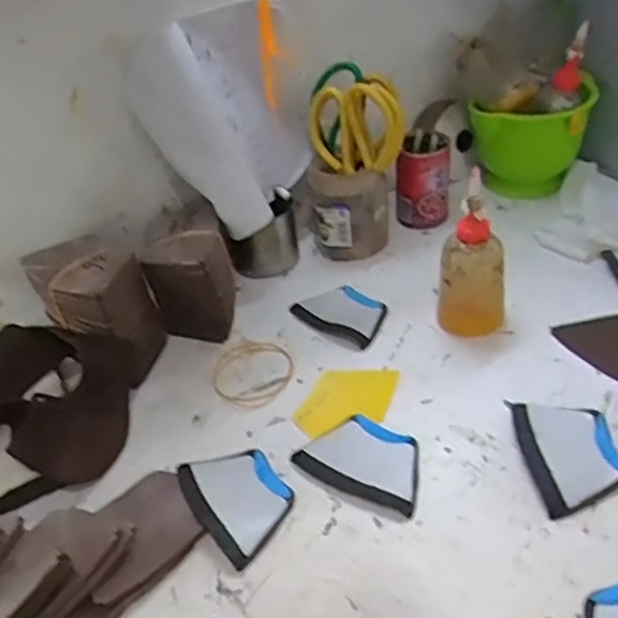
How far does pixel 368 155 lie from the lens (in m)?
0.675

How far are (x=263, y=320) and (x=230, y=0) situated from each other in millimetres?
320

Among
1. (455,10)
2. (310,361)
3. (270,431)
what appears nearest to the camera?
(270,431)

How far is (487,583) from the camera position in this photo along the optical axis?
16.96 inches

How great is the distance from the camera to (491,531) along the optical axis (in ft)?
1.504

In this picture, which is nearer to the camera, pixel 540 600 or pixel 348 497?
pixel 540 600

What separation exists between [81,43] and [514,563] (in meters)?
0.571

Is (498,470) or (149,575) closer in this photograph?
(149,575)

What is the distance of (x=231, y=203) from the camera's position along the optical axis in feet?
2.170

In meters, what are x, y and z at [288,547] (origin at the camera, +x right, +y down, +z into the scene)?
(-0.015, 0.176, 0.468)

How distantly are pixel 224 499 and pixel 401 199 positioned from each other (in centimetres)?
41.5

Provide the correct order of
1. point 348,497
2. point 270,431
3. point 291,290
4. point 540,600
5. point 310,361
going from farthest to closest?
1. point 291,290
2. point 310,361
3. point 270,431
4. point 348,497
5. point 540,600

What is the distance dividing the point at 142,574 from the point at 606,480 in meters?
0.344

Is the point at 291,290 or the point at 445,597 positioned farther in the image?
the point at 291,290

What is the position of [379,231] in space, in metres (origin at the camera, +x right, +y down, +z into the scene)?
(0.080, -0.088, 0.719)

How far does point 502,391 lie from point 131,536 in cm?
32.8

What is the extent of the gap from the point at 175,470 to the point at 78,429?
87 mm

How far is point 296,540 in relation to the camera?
0.472 m

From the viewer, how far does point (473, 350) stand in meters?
0.603

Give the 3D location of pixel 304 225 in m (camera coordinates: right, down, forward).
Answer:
(-0.006, -0.104, 0.794)

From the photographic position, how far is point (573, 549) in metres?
0.441

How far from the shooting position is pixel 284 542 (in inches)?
18.54

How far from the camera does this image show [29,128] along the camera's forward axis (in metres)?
0.602
